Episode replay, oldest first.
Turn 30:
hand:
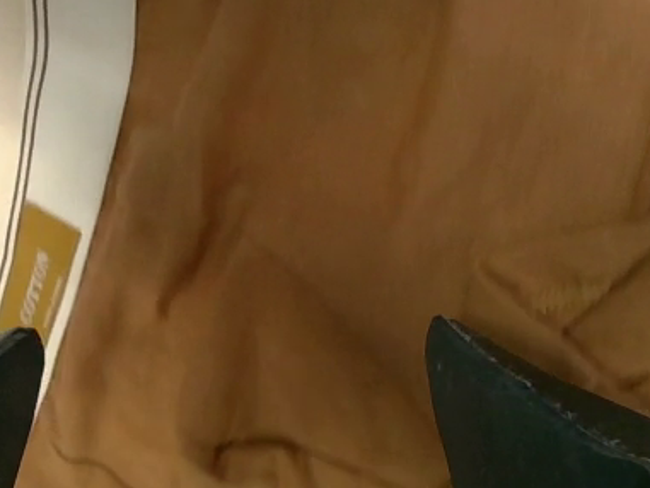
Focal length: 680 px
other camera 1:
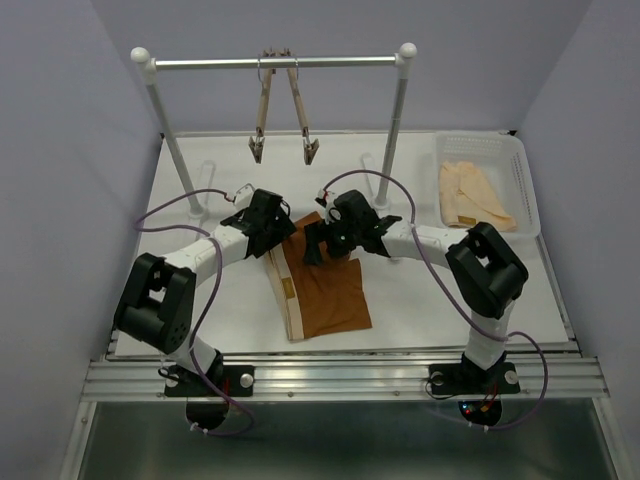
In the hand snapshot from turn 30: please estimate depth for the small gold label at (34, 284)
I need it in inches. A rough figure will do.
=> The small gold label at (34, 284) sits 9 inches from the camera.
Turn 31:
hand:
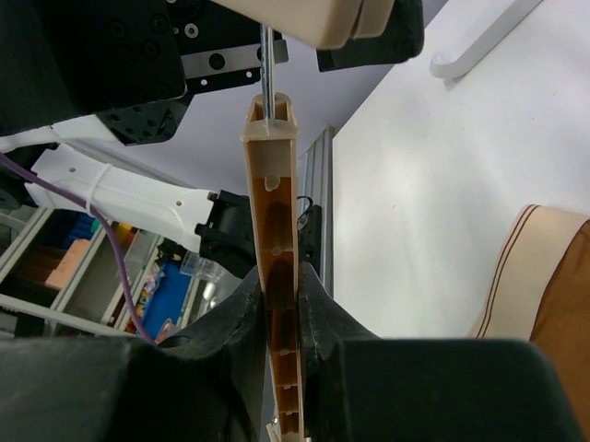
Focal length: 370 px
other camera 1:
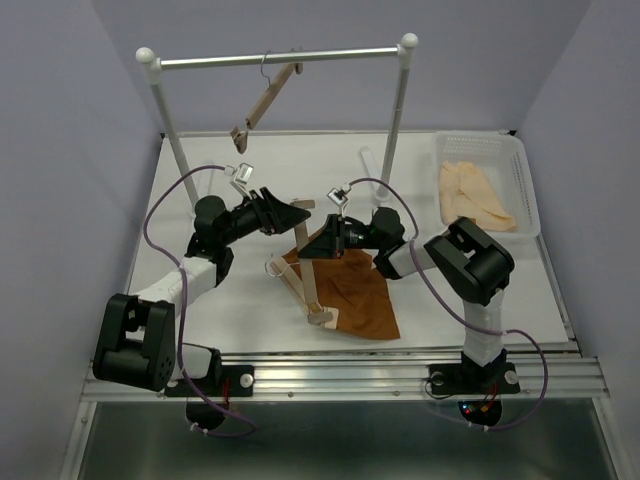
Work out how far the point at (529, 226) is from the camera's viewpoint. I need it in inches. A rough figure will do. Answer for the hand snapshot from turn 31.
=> The point at (529, 226) sits 9 inches from the camera.
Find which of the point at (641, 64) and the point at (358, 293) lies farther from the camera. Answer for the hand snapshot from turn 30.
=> From the camera's viewpoint, the farther of the point at (641, 64) and the point at (358, 293) is the point at (358, 293).
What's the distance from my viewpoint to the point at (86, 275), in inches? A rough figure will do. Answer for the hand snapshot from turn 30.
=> In camera coordinates, the point at (86, 275) has a depth of 8 inches.
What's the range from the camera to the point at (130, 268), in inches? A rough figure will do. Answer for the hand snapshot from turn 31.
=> The point at (130, 268) sits 59 inches from the camera.
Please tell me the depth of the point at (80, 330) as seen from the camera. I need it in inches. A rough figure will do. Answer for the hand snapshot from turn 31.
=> Along the camera's viewing axis, the point at (80, 330) is 50 inches out.
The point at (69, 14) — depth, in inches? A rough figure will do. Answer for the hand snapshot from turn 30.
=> From where the picture was taken, the point at (69, 14) is about 8 inches away.
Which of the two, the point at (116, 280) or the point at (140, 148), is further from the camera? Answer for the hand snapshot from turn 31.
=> Of the pair the point at (116, 280) and the point at (140, 148), the one farther out is the point at (116, 280).
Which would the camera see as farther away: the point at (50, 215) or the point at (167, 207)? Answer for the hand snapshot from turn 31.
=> Comparing how far the point at (50, 215) and the point at (167, 207) are from the camera, the farther is the point at (50, 215).
